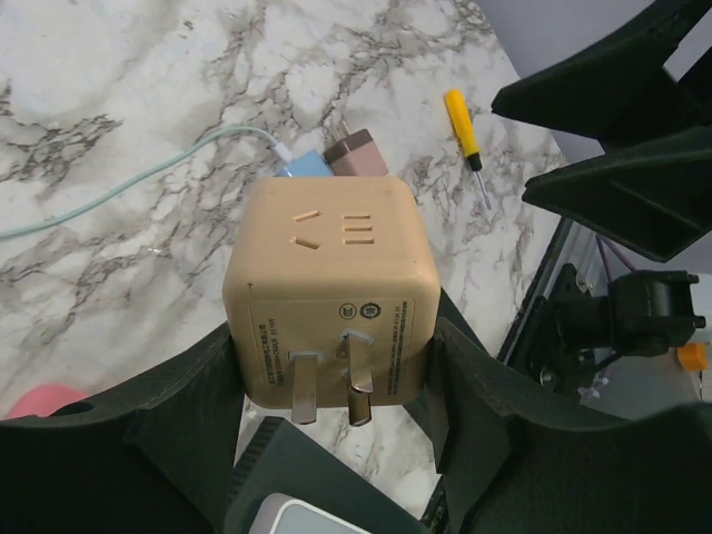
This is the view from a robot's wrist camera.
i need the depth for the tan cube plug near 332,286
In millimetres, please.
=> 108 mm
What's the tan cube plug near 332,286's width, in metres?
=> 0.055 m
